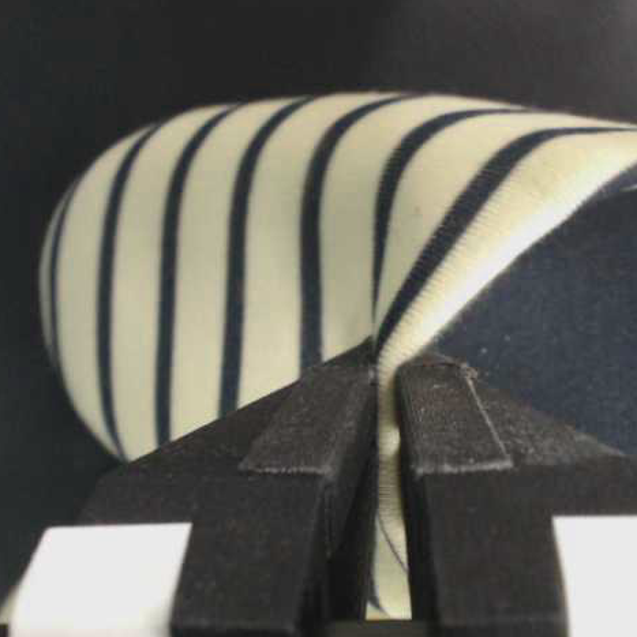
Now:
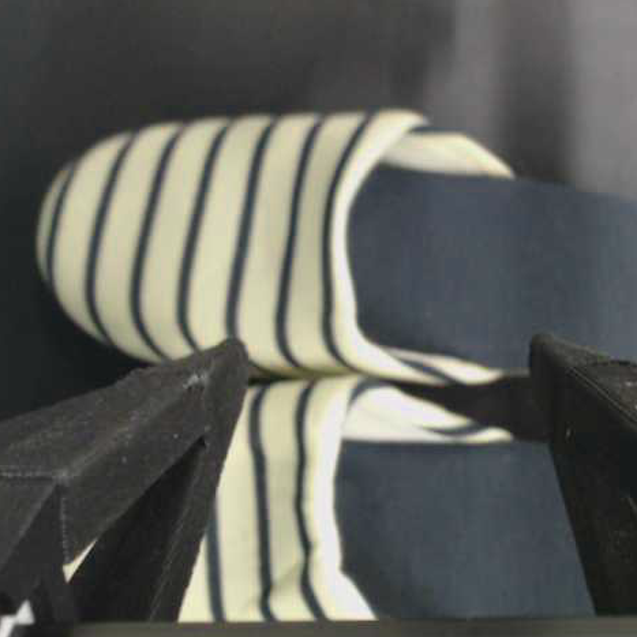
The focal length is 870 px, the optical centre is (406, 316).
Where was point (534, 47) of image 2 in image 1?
out of view
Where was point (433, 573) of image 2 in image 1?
out of view
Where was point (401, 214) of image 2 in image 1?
[587, 280]
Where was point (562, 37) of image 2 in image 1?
out of view
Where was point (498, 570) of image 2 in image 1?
out of view
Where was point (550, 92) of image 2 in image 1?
out of view
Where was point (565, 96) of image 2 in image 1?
out of view
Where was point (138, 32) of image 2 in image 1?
out of view
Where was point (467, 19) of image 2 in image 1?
out of view
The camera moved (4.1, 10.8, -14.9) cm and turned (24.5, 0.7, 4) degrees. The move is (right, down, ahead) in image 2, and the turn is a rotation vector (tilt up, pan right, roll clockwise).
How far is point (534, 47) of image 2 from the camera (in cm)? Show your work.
Match in image 1: out of view, so can't triangulate
Depth by eye ≈ 37.7 cm
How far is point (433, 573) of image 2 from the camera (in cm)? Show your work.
Match in image 1: out of view, so can't triangulate
Depth by eye ≈ 30.1 cm
